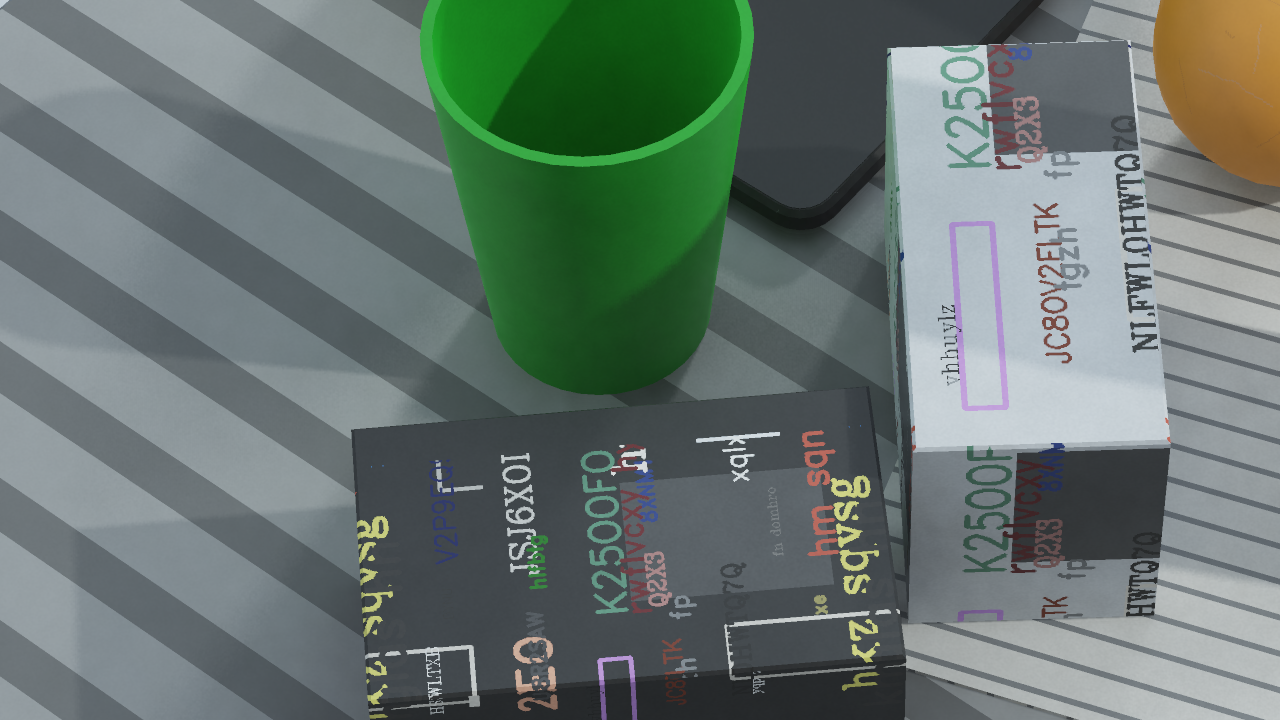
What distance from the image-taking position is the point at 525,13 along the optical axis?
1277 mm

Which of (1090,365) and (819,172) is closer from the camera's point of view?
(1090,365)

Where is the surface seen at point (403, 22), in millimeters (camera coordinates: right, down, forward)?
(-64, -91, 1383)

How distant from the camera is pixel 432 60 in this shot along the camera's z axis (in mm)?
1234

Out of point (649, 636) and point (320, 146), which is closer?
point (649, 636)

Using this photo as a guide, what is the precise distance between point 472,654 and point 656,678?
4.3 cm

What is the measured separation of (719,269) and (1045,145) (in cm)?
11.2

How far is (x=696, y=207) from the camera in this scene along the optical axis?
4.100 ft

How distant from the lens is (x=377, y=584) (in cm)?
120.1

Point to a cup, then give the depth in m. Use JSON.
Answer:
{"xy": [592, 227], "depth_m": 1.237}

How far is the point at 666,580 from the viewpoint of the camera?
3.934ft

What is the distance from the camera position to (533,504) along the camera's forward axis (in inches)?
47.76

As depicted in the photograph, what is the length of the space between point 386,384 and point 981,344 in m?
0.173

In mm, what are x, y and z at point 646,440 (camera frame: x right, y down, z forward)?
(2, 19, 1223)

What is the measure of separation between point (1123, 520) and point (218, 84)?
0.293m

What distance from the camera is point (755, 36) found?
1365 millimetres

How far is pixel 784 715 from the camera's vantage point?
47.27 inches
